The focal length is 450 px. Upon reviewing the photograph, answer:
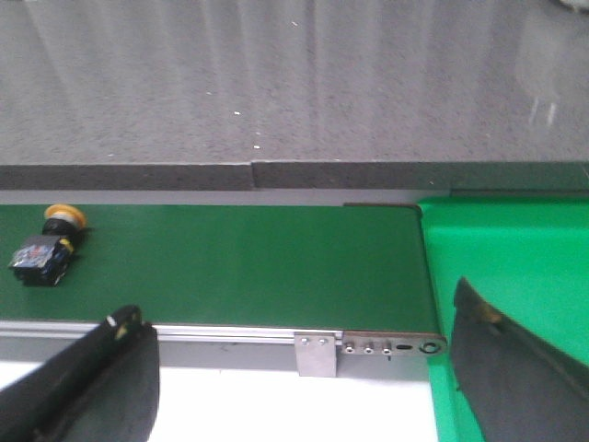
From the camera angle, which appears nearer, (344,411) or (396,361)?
(344,411)

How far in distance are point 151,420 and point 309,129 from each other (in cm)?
45.2

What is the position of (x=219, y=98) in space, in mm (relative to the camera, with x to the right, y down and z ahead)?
(-98, -153, 618)

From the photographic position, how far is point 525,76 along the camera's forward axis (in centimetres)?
61.0

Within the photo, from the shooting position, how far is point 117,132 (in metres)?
0.566

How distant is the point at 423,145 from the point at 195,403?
35.0cm

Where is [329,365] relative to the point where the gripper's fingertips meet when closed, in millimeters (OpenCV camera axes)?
(30, 101, 276)

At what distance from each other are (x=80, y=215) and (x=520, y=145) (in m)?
0.469

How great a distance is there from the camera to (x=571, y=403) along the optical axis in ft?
0.225

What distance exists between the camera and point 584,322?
431mm

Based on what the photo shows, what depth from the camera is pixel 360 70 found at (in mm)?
657

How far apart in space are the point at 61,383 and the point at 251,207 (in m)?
0.399

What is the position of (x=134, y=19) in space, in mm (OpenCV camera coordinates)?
(-304, -369, 886)

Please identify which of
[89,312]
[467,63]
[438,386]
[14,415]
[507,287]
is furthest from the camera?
[467,63]

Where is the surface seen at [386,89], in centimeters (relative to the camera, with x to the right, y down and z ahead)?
(12.8, -16.1, 60.8)

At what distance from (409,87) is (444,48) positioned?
5.67 inches

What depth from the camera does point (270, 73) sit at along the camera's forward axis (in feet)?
2.195

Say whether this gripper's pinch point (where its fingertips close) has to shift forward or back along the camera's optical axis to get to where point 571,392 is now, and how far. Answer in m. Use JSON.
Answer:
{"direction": "back", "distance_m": 0.046}

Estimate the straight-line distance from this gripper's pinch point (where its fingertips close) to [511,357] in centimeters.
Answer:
4.9

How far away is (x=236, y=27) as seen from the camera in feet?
2.707

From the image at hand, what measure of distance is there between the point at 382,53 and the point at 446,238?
1.065 ft

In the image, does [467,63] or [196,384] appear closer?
[196,384]

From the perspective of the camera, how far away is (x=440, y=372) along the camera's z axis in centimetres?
37.5

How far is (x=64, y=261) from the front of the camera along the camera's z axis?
43.3cm

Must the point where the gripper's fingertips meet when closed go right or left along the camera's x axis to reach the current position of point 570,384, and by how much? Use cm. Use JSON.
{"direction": "right", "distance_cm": 4.2}

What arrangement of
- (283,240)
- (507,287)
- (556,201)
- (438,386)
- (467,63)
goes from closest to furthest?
(438,386), (283,240), (507,287), (556,201), (467,63)

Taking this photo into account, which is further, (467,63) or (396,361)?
(467,63)
